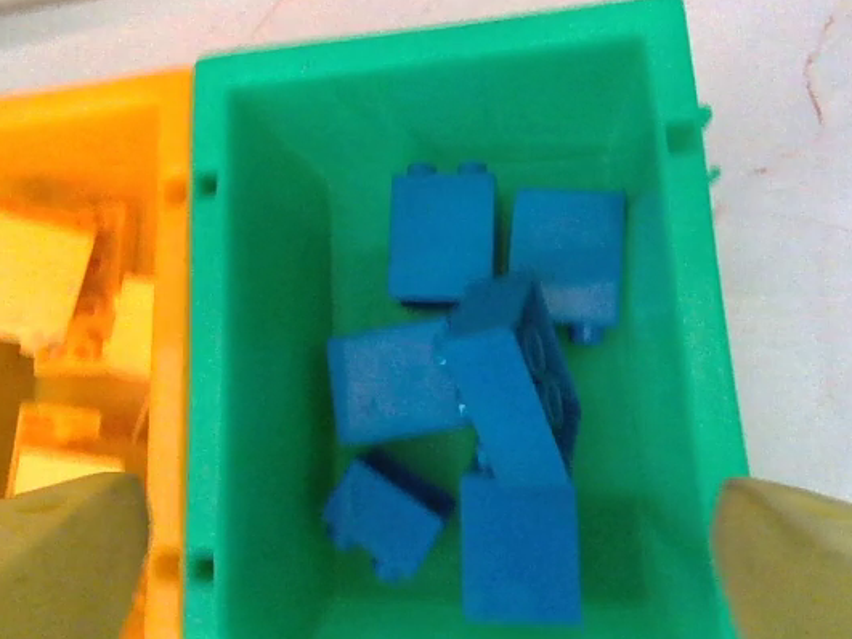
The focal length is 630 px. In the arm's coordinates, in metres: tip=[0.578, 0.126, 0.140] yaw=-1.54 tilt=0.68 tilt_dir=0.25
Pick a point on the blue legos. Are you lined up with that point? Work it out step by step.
Blue legos: pixel (499, 395)
Going straight down, the gripper lands at: (480, 462)
Gap right in the image ≈ 0.007 m
Gap up in the image ≈ 0.017 m
Image right, in the arm's axes = (cos(yaw), sin(yaw)) = (cos(-1.54), sin(-1.54)) = (0.031, -1.000)
Image up, in the arm's axes = (-sin(yaw), cos(yaw)) = (1.000, 0.031)
Move = gap right * image right + gap up * image up = 0.007 * (0.031, -1.000) + 0.017 * (1.000, 0.031) = (0.017, -0.006) m
Goal = tip + move = (0.578, 0.126) + (0.017, -0.006) = (0.595, 0.120) m
Length of the move = sqrt(0.017^2 + (-0.006)^2) = 0.018 m
Lined up (within 0.02 m)? 0.018 < 0.02, so yes
